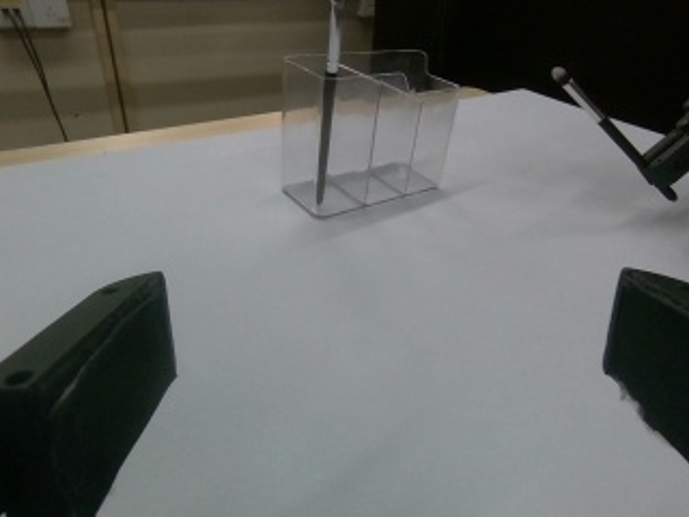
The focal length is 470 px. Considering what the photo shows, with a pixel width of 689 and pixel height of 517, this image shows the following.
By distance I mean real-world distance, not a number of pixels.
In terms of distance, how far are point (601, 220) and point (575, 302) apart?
12.8 centimetres

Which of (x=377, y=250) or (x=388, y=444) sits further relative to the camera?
(x=377, y=250)

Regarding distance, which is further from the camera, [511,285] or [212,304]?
[511,285]

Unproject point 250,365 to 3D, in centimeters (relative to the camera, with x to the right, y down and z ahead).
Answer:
(-4.5, 5.1, 22.5)

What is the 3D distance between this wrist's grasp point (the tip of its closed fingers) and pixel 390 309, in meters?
0.156

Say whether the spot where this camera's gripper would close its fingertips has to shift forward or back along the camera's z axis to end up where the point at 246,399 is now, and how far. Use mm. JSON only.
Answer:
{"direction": "forward", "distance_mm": 94}

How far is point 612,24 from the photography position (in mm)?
1054

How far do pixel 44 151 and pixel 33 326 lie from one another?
28.8 centimetres

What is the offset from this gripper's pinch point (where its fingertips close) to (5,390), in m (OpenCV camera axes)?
(-0.049, 0.008, -0.059)

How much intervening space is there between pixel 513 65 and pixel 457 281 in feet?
4.009

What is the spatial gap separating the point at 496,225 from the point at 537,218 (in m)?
0.041

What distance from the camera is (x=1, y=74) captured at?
1.162m

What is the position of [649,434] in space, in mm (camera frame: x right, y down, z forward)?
(139, 80, 211)

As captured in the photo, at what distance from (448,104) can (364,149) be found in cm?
8.0

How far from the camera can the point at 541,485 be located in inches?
7.32

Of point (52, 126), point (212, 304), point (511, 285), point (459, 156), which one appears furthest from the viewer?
point (52, 126)

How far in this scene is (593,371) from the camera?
240 millimetres

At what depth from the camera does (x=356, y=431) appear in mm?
199

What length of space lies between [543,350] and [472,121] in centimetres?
37.9

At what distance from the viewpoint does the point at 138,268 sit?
0.278 metres

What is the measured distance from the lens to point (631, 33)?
1.024 metres

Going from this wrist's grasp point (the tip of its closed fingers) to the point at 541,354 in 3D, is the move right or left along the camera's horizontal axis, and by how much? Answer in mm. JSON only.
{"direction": "right", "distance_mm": 95}

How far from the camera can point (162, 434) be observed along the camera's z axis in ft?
0.624

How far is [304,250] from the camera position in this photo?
308mm

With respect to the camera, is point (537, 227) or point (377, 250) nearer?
point (377, 250)

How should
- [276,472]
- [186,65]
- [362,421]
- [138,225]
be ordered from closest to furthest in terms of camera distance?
[276,472], [362,421], [138,225], [186,65]

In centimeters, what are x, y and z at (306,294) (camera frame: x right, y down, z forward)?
(-2.2, 2.1, 27.2)
